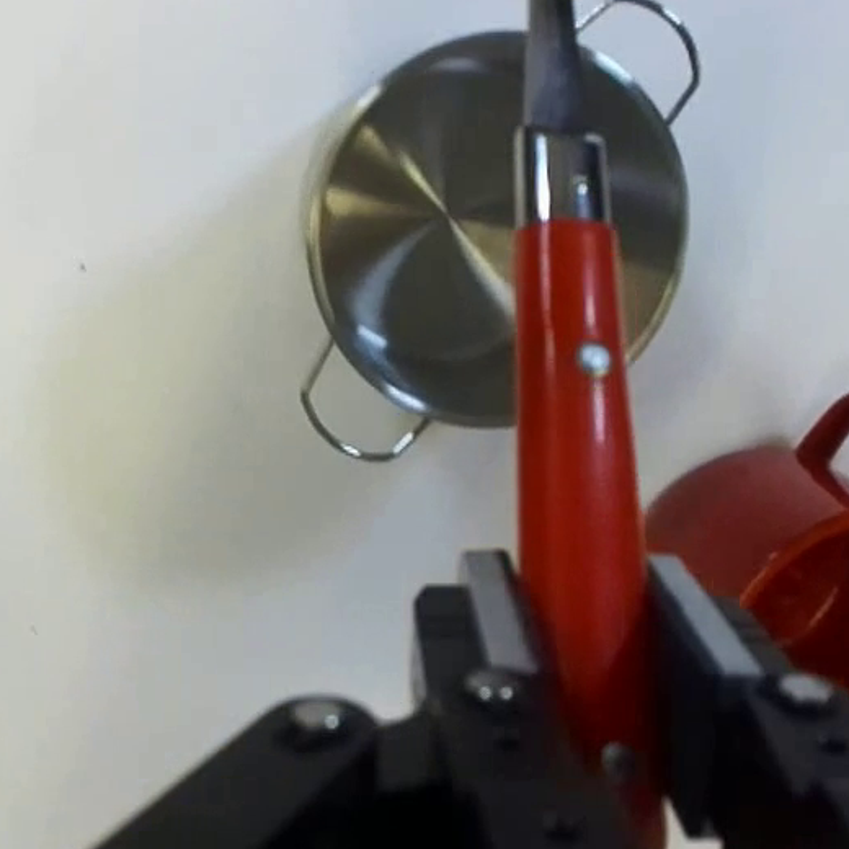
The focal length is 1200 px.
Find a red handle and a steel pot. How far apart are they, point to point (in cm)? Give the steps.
Red handle: pixel (583, 523), depth ≈ 15.8 cm
Steel pot: pixel (408, 229), depth ≈ 28.5 cm
Offset across the image ≈ 7.1 cm
Depth offset = 28.5 - 15.8 = 12.7 cm
Distance = √(offset across the image² + depth offset²) = √(7.1² + 12.7²) = 14.5 cm
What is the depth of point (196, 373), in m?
0.363
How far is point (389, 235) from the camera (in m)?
0.286
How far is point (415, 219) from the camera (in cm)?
28.4
